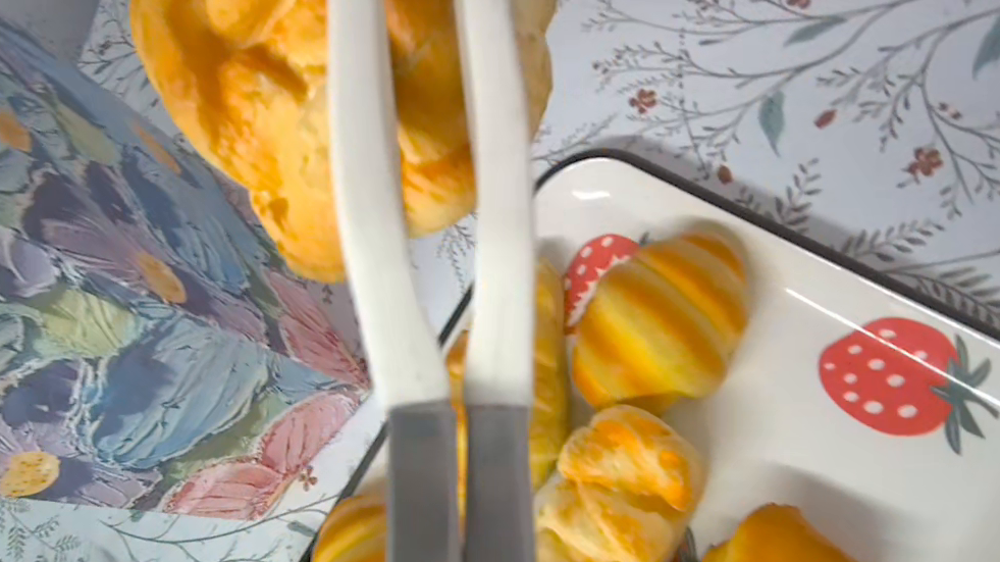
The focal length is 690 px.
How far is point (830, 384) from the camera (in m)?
0.299
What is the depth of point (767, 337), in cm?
31.4
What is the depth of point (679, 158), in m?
0.360
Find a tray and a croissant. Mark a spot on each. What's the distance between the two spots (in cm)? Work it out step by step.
Tray: pixel (954, 509), depth: about 26.9 cm
Croissant: pixel (662, 326), depth: about 29.1 cm
Offset across the image: about 12.9 cm
Depth offset = 29.1 - 26.9 = 2.2 cm
Straight-line distance = sqrt(offset across the image^2 + depth offset^2) = sqrt(12.9^2 + 2.2^2) = 13.1 cm
